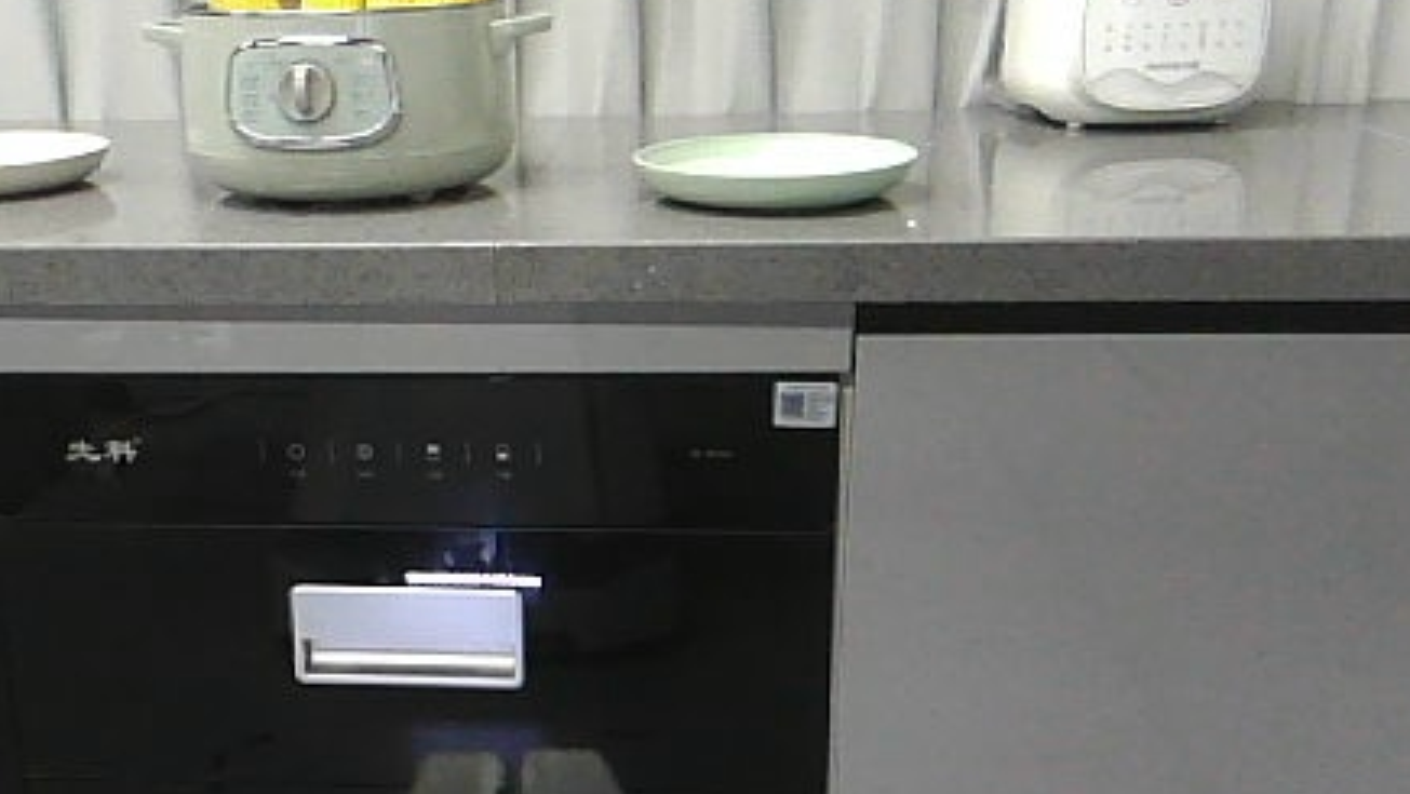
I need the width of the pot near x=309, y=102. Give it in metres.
Side to side, the width of the pot near x=309, y=102 is about 0.12m.

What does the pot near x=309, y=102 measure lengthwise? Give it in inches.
The real-world length of the pot near x=309, y=102 comes to approximately 9in.

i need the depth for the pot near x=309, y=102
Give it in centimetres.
From where the picture was taken, the pot near x=309, y=102 is about 108cm away.

